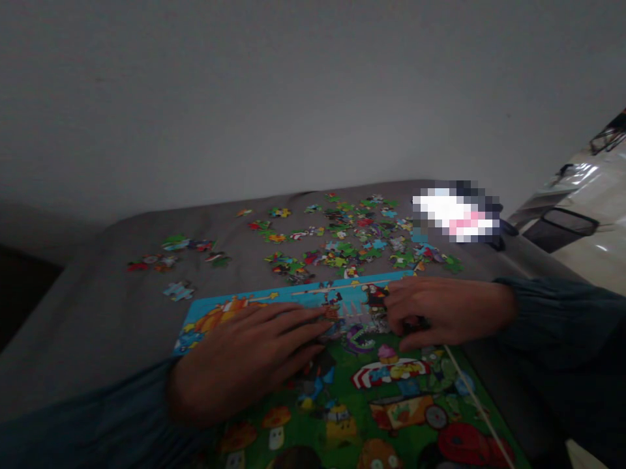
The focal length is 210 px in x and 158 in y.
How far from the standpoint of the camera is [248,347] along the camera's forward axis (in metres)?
0.176

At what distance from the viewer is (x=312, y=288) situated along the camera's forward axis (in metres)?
0.289

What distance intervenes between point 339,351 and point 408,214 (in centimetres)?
31.2

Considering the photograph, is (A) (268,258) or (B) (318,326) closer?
(B) (318,326)

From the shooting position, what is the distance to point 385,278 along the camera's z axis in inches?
11.01

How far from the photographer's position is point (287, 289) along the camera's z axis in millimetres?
294

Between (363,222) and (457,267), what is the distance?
0.185 metres

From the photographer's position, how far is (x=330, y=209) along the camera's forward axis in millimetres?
416

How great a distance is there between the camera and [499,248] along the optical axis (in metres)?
0.295

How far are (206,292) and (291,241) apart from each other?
0.479 ft

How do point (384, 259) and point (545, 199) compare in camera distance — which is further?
point (545, 199)

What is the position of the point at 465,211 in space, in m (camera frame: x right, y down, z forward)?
(0.342, -0.070, 0.419)

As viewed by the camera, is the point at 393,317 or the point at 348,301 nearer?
the point at 393,317

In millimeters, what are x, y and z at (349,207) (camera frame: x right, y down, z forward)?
(73, -74, 416)

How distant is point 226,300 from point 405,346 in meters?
0.226

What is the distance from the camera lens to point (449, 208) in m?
0.436

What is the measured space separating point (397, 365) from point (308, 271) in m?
0.179

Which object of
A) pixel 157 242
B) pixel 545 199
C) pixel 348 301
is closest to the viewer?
pixel 348 301

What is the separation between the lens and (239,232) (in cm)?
38.4

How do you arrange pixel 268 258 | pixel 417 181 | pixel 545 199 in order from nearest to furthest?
1. pixel 268 258
2. pixel 417 181
3. pixel 545 199

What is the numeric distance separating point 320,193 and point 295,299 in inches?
11.68

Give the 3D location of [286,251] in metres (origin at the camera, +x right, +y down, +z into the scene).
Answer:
(-0.040, 0.037, 0.344)

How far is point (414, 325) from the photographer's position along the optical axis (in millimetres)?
227
